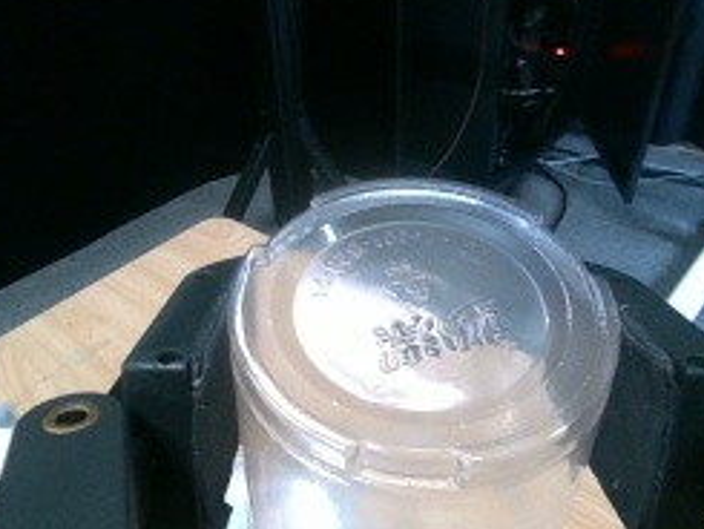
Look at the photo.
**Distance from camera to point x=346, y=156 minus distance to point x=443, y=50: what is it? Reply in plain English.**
Compared with point x=443, y=50, point x=346, y=156 is farther from the lens by 33cm.

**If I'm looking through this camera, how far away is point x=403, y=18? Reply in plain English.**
Measured from the camera, point x=403, y=18 is 152cm away.

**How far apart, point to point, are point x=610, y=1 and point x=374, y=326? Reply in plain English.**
The vector from point x=610, y=1 to point x=374, y=326 has a length of 192cm.

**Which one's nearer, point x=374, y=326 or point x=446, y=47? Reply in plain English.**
In the depth comparison of point x=374, y=326 and point x=446, y=47, the closer one is point x=374, y=326.

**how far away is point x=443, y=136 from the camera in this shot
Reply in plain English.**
Point x=443, y=136 is at a depth of 165cm.

